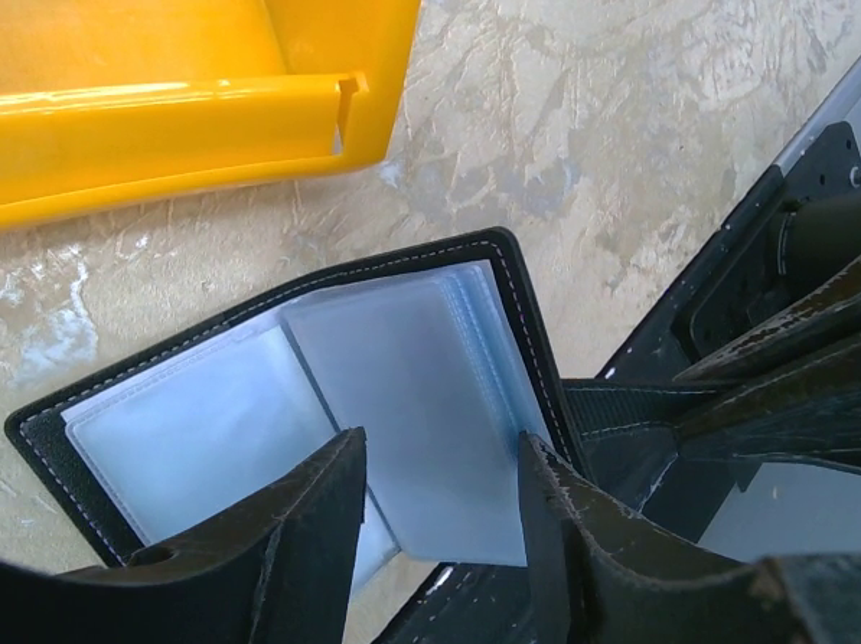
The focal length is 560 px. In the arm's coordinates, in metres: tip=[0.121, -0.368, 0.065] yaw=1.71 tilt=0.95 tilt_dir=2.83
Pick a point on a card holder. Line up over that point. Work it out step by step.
Card holder: at (418, 345)
Going straight down, the gripper lands at: (418, 436)
Error right in the image ≈ -0.005 m
Error up in the image ≈ 0.026 m
Image right, in the arm's axes = (cos(yaw), sin(yaw)) = (cos(1.71), sin(1.71)) = (-0.139, 0.990)
Image up, in the arm's axes = (-sin(yaw), cos(yaw)) = (-0.990, -0.139)
Move = error right × image right + error up × image up = -0.005 × (-0.139, 0.990) + 0.026 × (-0.990, -0.139) = (-0.025, -0.009) m
Target = tip + move = (0.121, -0.368) + (-0.025, -0.009) = (0.096, -0.377) m
Length of the move = √((-0.025)² + (-0.009)²) = 0.027 m
Lined up before the move (within 0.02 m)? 0.027 ≥ 0.02, so no
